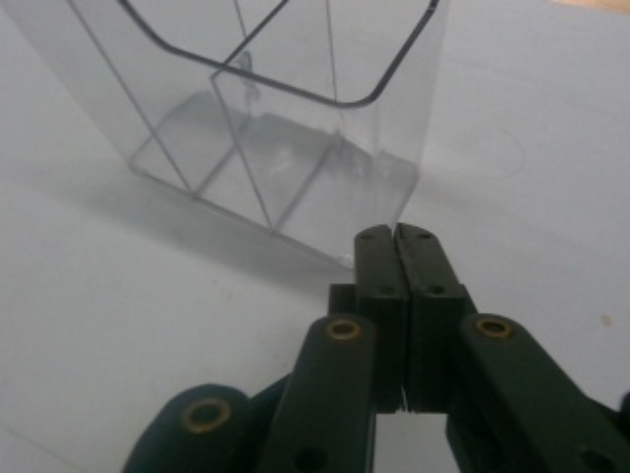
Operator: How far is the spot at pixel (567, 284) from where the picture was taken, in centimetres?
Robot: Around 15.7 cm
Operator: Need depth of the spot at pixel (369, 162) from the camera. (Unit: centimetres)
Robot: Around 11.3 cm
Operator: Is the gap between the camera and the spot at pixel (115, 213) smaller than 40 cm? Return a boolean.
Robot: True
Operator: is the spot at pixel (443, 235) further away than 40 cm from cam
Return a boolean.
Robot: False
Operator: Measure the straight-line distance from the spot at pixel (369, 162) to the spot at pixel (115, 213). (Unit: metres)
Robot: Around 0.133 m
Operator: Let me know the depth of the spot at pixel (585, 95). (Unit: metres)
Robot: Around 0.203 m
